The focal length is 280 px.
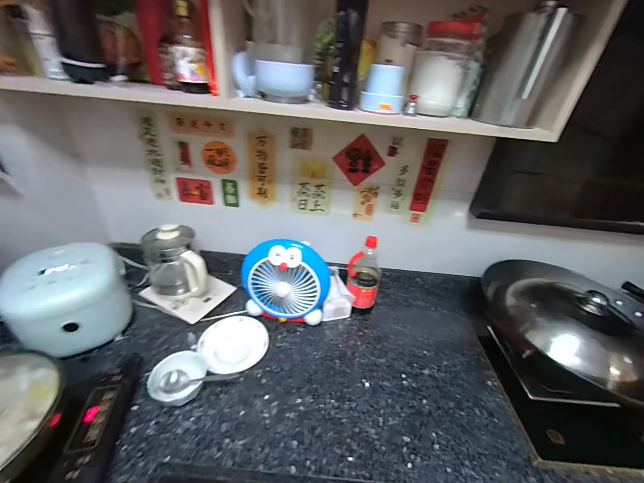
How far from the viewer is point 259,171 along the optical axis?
799 mm

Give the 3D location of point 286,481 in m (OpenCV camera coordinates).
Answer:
(-0.066, 0.445, 0.515)

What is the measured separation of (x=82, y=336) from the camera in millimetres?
639

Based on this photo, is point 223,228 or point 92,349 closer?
point 92,349

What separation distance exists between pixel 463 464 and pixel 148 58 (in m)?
1.107

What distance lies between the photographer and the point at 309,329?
31.60 inches

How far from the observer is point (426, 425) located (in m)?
0.618

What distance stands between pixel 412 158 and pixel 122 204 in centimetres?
93.3

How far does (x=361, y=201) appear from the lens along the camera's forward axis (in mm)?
837

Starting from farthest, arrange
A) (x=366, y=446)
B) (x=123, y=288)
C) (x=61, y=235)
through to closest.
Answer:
1. (x=61, y=235)
2. (x=123, y=288)
3. (x=366, y=446)

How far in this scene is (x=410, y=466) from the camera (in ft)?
1.801

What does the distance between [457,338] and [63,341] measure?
1.000 metres

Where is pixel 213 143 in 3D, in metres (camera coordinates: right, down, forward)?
(-0.298, -0.269, 0.764)

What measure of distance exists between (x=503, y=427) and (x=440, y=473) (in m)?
0.197

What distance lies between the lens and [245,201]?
0.851 meters

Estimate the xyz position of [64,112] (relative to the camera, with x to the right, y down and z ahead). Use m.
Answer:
(-0.662, -0.332, 0.714)

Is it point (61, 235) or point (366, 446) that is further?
point (61, 235)

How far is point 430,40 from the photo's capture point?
0.511 metres

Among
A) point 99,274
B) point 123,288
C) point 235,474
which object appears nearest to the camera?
point 235,474

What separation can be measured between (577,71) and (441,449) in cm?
75.7

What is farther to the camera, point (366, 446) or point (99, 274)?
point (99, 274)

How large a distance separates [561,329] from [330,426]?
57.5 cm

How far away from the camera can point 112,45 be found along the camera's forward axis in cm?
57.9
